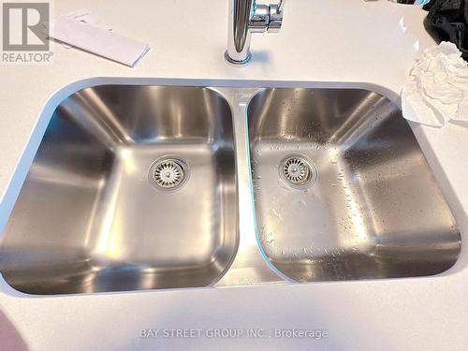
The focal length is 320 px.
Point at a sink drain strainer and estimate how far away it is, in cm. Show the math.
Location: (168, 173)
Opposite edges: (148, 177), (187, 170)
Size in pixels = √((187 - 148)² + (177 - 170)²) = 40 px
Physical size ≈ 11.0 cm
Distance = focal length · physical size / size in pixels = 320 · 11.0 / 40 = 88.0 cm
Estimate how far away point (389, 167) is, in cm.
80.2
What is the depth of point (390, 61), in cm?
79.8
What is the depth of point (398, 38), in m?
0.84
